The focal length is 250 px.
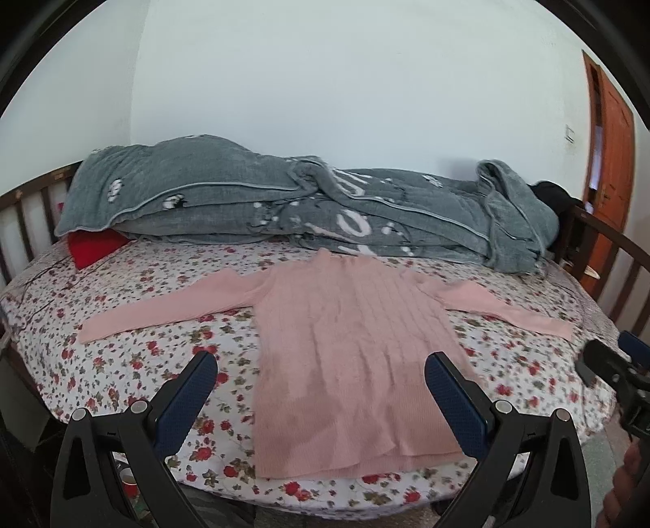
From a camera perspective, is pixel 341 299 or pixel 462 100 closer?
pixel 341 299

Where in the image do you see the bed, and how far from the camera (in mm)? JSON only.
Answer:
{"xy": [134, 358], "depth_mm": 308}

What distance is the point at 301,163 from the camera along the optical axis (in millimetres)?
673

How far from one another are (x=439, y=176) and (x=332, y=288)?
2.432 feet

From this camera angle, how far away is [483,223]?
65.5cm

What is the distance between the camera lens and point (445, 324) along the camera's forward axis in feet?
1.394

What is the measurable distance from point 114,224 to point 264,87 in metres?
0.744

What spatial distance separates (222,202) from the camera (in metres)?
0.616

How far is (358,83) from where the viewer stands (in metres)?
0.732

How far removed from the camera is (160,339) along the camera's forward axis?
352 mm

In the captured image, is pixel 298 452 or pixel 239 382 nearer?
pixel 298 452

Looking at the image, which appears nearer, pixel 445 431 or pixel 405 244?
pixel 445 431

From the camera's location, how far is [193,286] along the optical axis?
18.97 inches

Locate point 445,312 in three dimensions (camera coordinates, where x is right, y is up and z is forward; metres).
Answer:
(0.252, -0.062, 0.460)

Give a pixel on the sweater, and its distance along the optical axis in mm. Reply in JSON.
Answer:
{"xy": [345, 345], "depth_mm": 368}

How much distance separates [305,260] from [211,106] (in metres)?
0.801

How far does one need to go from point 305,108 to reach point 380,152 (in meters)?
0.343

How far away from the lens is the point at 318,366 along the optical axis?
0.335 meters

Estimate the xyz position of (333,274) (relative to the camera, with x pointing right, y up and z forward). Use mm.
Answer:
(27, 17, 574)
